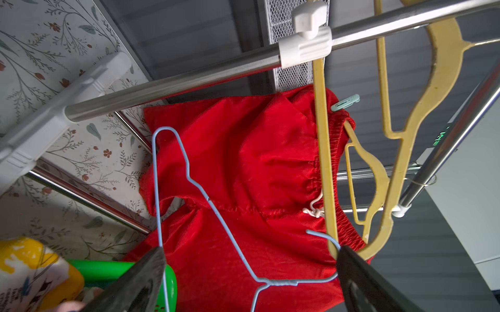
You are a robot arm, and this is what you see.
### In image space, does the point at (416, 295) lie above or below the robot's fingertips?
Below

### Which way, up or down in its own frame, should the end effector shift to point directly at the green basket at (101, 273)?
Down

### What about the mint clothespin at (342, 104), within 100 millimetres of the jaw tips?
No

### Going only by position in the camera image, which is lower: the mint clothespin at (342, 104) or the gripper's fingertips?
The gripper's fingertips

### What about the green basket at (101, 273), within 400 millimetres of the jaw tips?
Yes

